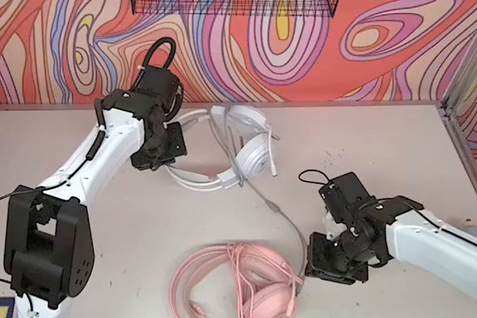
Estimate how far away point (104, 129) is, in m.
0.654
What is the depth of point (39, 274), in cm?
57.9
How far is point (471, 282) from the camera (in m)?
0.531
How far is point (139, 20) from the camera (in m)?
1.109
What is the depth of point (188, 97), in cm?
127.8
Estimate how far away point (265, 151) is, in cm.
89.0
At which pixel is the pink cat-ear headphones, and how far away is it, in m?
(268, 288), 0.828 m
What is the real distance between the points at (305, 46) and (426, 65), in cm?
31.6
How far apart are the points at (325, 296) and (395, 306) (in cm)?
12.8
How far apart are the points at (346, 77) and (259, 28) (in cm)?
26.9
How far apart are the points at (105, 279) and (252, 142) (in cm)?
38.7
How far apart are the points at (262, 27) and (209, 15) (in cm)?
12.7
